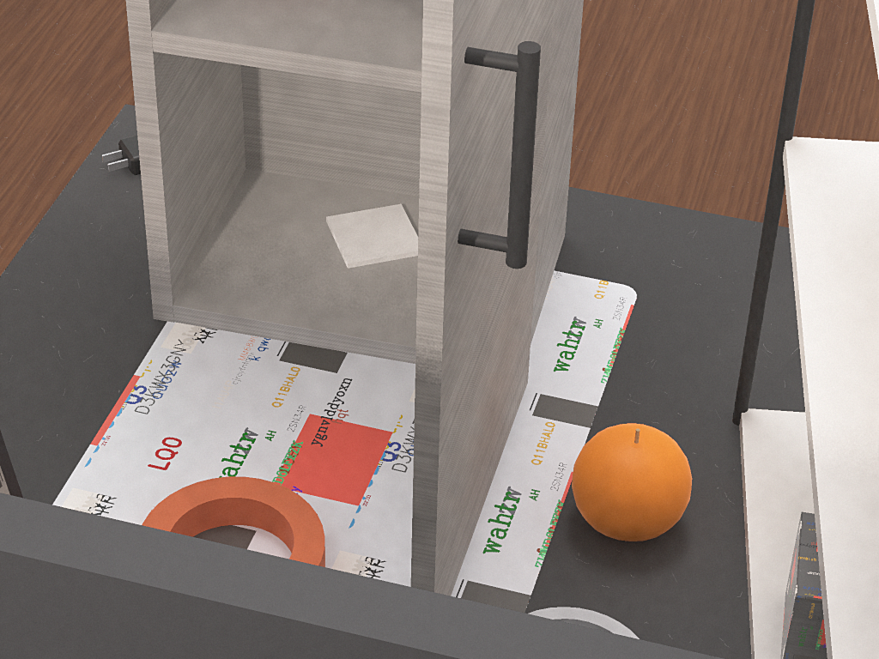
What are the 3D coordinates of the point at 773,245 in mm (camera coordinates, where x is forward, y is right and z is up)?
(1263, 206, 52)

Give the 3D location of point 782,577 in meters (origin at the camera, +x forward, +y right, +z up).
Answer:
(1.239, 0.207, -0.150)

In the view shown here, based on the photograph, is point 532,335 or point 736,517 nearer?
point 736,517

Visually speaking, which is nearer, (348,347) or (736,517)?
(736,517)

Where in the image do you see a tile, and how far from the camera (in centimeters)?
(373, 235), 147.3 centimeters

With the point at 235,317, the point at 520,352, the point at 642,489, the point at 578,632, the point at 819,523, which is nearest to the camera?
the point at 578,632

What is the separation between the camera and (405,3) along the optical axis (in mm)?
1305

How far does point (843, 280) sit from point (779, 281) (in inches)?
14.42

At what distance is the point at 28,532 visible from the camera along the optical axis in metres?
0.55

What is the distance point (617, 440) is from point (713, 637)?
0.13 m

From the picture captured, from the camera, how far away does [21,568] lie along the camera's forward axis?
0.55 m

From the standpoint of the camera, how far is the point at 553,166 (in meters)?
1.37

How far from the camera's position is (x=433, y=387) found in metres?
1.07

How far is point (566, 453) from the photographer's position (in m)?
1.33

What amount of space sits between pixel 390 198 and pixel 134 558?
0.98 m

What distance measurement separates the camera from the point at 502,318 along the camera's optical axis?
1.22 meters

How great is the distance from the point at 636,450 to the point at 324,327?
0.873 feet

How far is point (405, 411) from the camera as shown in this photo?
1360mm
